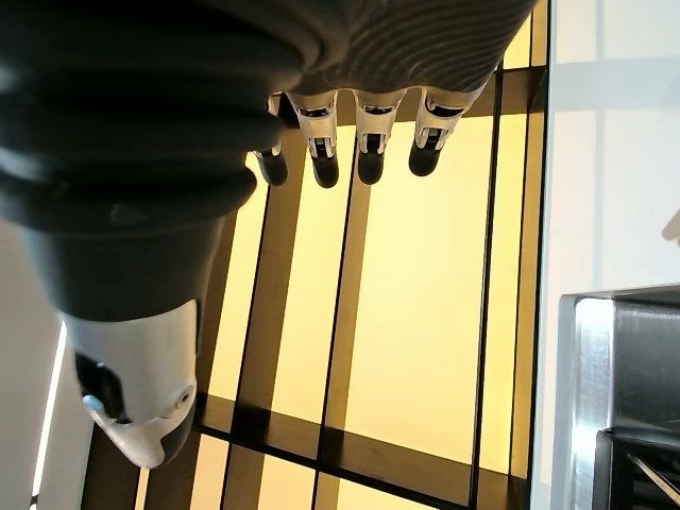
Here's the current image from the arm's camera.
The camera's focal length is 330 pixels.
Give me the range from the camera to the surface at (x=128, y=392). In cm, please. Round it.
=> 7 centimeters
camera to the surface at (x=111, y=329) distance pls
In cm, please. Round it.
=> 7 centimeters
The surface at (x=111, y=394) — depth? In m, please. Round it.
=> 0.07 meters
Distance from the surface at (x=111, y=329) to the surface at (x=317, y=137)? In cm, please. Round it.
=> 12 centimeters
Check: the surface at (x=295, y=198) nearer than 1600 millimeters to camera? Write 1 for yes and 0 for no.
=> 1
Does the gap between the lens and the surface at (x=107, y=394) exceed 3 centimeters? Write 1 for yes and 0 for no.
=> 1
